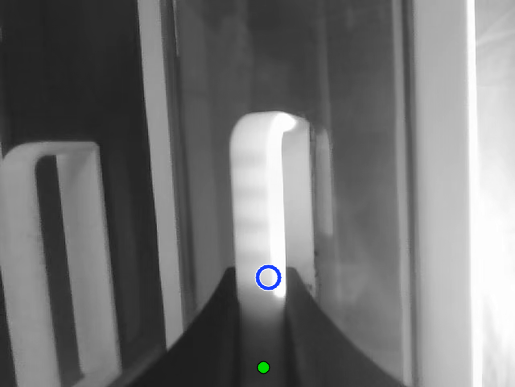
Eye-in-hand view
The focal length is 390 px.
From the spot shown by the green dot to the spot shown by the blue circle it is 2 centimeters.
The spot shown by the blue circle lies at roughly 9 centimeters from the camera.
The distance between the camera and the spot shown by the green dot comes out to 9 centimeters.
